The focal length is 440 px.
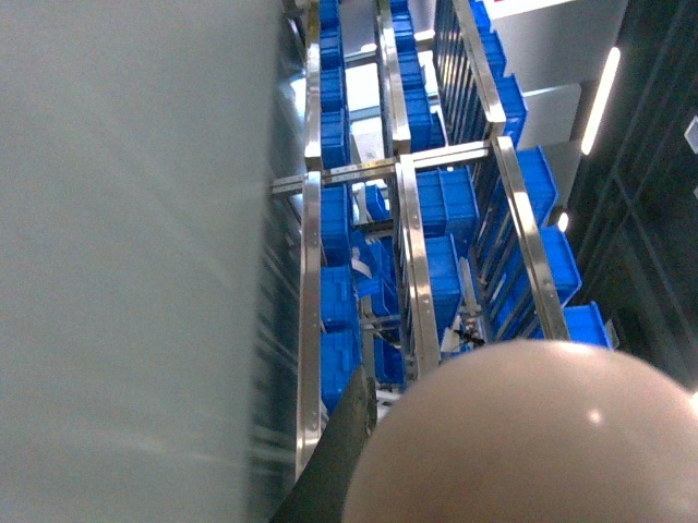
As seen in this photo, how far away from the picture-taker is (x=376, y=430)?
8.1 centimetres

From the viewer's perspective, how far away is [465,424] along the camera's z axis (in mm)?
70

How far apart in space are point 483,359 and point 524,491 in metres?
0.02

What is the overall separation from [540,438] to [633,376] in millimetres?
20

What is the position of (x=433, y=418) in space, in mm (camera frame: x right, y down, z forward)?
(12, 25, 74)

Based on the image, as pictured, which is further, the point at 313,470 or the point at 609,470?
the point at 313,470

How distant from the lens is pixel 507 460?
0.07 meters

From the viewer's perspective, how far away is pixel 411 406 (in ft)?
0.26

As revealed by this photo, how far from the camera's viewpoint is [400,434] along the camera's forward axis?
0.07 metres

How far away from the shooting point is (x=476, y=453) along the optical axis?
2.64 inches

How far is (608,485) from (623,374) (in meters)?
0.02

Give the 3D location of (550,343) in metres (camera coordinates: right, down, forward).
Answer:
(0.035, 0.013, 0.080)

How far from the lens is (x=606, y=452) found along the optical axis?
6.3 centimetres

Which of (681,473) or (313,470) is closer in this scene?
(681,473)

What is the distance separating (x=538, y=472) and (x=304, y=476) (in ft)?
0.14

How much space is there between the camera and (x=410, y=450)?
7.2cm

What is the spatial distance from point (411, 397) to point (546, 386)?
0.077 ft

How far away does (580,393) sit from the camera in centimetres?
6.9

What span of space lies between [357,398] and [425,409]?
27mm

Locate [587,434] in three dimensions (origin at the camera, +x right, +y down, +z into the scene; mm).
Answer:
(34, 24, 65)
